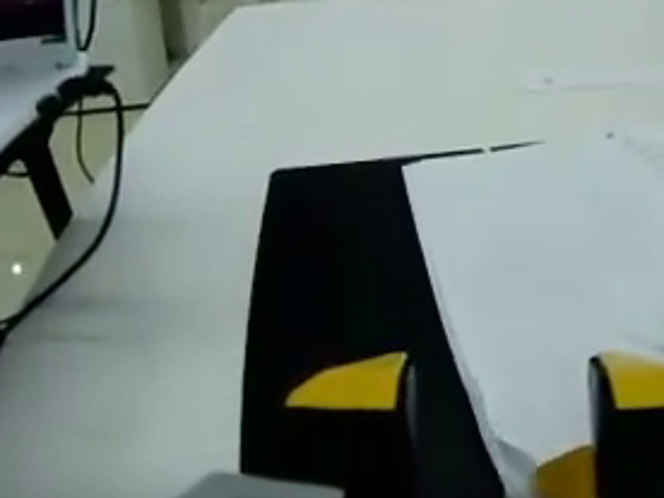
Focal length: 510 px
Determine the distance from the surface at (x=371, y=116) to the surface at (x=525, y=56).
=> Around 0.268 m.
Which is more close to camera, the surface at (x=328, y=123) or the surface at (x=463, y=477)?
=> The surface at (x=463, y=477) is closer to the camera.
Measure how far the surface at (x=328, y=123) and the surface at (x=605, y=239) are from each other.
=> Best guess: 0.294 m.
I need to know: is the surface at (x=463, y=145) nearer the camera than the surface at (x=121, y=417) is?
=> no
